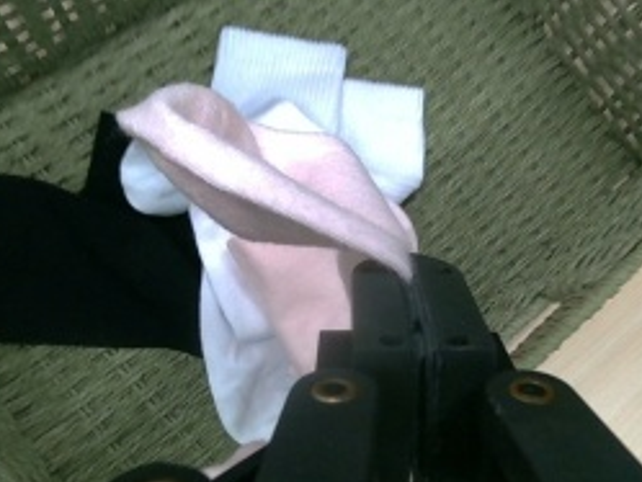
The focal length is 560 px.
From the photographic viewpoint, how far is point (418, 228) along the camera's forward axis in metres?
0.318

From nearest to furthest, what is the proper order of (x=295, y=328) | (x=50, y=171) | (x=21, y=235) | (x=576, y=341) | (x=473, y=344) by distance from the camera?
(x=473, y=344), (x=295, y=328), (x=21, y=235), (x=50, y=171), (x=576, y=341)

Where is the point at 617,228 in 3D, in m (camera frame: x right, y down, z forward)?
(0.143, -0.006, 0.262)

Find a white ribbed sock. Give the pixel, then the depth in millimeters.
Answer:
(318, 83), 307 millimeters

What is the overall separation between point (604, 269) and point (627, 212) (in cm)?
7.6

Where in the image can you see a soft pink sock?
(279, 199)

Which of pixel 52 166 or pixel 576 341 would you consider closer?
pixel 52 166

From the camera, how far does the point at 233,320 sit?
0.815 feet

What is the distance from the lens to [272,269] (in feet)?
0.785

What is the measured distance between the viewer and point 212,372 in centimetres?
25.0

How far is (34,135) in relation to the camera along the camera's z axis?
0.960 feet

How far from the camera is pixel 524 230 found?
1.078 ft

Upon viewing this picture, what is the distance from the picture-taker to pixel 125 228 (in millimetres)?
262

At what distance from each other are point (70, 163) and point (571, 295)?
247mm

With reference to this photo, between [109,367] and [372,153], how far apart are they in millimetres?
175

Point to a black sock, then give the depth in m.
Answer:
[45, 259], 0.268 m

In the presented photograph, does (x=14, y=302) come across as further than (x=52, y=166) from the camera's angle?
No

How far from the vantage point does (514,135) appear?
13.30 inches

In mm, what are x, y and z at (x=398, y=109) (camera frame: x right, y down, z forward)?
(44, -74, 316)

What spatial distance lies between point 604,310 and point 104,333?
28.7 centimetres
